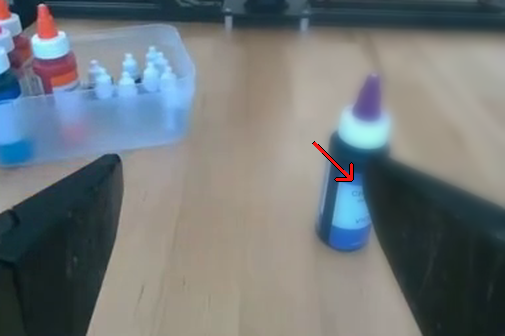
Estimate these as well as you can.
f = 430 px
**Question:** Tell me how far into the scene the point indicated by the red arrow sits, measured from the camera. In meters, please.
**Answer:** 0.248 m

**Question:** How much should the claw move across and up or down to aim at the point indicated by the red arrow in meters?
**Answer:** 0.071 m right, 0.071 m down

